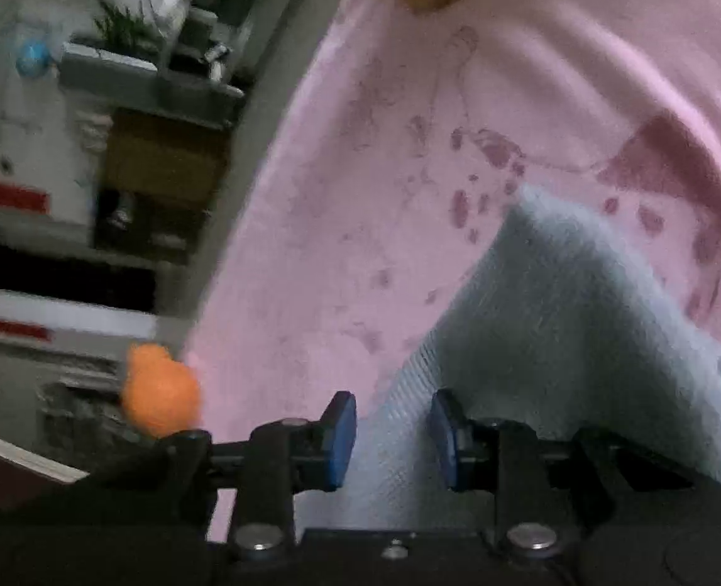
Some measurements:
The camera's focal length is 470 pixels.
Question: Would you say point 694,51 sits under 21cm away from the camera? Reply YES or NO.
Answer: YES.

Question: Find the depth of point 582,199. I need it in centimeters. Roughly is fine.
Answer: 14cm.

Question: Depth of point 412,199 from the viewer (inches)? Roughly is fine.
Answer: 8in.

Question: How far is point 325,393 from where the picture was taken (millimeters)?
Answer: 234mm.

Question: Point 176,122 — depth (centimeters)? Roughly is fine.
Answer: 207cm.

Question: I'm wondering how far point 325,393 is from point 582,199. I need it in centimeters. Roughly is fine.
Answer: 15cm.

